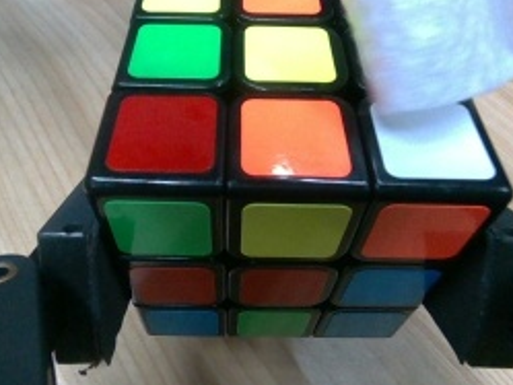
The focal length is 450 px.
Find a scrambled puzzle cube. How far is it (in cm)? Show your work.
Pixel: (272, 147)
Endpoints: (93, 154), (493, 154)
Size in pixels = 493 - 93 = 400 px
True size: about 6.0 cm
Depth = focal length * true size / size in pixels = 450 * 6.0 / 400 = 6.8 cm
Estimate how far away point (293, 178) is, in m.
0.064
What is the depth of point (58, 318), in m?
0.071
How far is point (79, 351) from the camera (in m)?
0.074
